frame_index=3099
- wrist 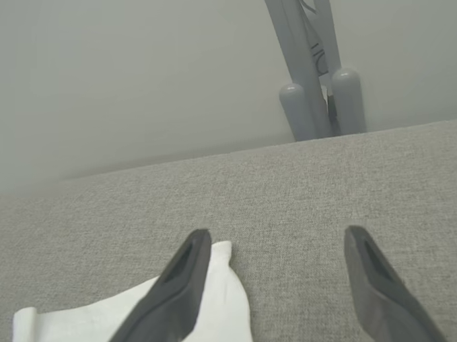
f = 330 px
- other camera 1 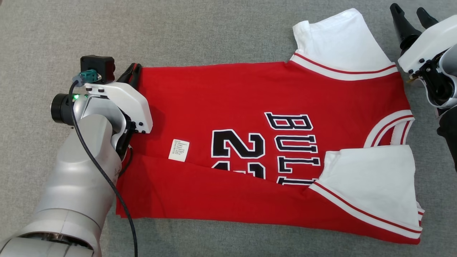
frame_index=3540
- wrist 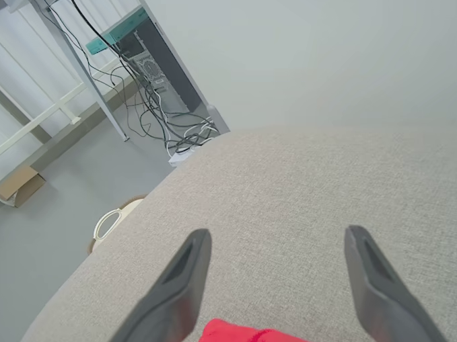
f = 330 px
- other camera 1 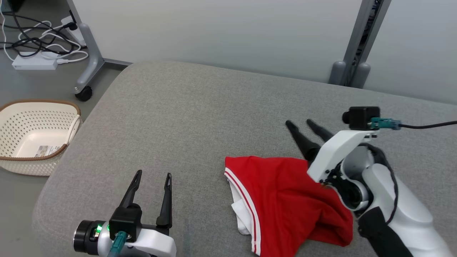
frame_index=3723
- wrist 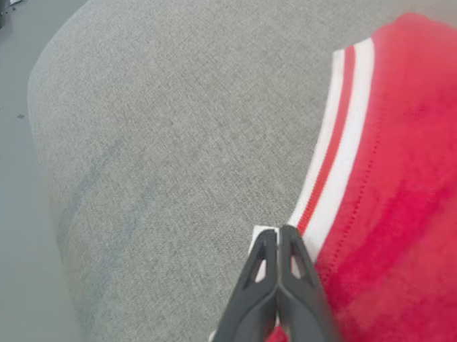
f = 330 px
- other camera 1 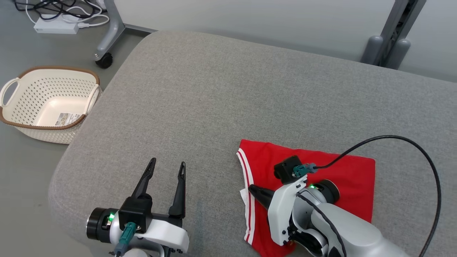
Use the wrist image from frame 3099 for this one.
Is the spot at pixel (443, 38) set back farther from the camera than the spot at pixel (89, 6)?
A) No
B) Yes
A
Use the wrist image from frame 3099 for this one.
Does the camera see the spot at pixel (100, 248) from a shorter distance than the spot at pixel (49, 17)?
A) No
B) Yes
B
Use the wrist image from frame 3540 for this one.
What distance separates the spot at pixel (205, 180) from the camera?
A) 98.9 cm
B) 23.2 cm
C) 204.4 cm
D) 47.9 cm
D
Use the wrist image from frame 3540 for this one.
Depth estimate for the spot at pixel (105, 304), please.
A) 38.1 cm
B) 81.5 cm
A
